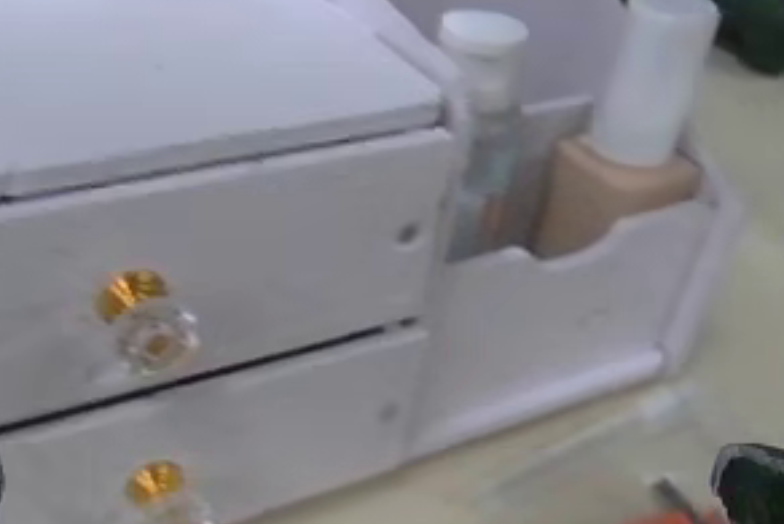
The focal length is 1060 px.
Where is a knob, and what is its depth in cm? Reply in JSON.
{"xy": [140, 307], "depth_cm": 21.3}
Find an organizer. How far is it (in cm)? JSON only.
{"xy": [38, 178], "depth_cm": 19.2}
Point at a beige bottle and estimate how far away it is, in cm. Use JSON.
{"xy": [624, 170], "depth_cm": 30.3}
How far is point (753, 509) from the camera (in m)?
0.094
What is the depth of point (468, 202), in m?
0.295
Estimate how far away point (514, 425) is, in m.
0.327
